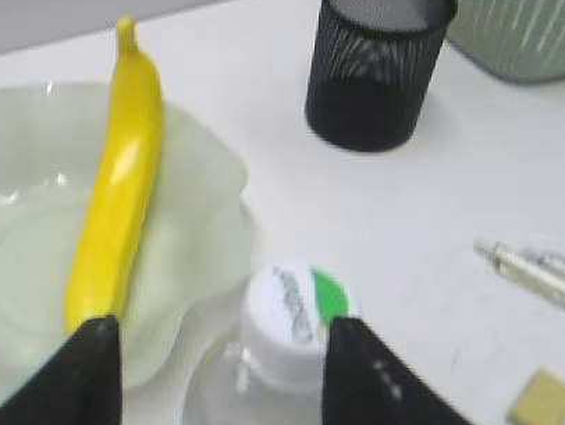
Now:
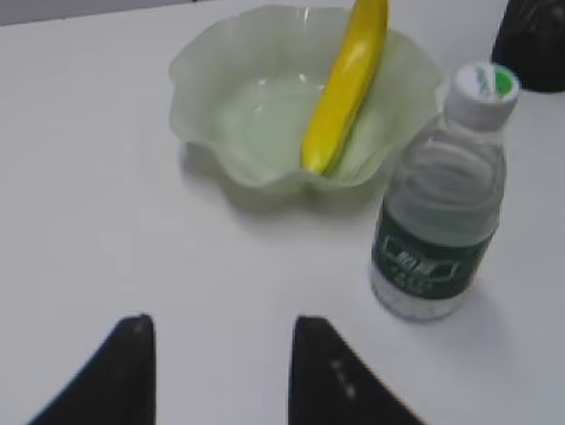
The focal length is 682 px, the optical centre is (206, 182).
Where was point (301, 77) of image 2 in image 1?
[60, 179]
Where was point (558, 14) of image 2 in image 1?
[378, 63]
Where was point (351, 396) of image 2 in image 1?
on the gripper
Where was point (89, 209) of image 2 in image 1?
out of view
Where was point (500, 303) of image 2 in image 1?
out of view
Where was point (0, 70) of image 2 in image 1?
out of view
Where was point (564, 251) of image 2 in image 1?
hidden
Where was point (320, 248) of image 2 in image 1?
out of view
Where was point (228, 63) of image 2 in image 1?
out of view
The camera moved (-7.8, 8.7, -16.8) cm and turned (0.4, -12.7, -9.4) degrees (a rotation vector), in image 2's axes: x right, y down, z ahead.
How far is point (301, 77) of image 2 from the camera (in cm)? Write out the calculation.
In image 1: (60, 179)
Lens distortion: small
Corrected for the turn = (60, 179) rotated by (-0.4, 12.7, 9.4) degrees = (215, 173)
Shift in y = 173 - 77 = 96 px
Pixels from centre = 173 - 182 = -9 px
Depth = (focal length * move down - pixels from centre * move ahead) / shift = (682 * 8.7 - (-9) * (-16.8)) / 96 = (5933.4 - 151.2) / 96 = 5782.2 / 96 = 60.2 cm
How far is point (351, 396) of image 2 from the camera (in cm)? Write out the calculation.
In image 1: it moves with the camera, so can't triangulate
Depth by eye: about 8.9 cm
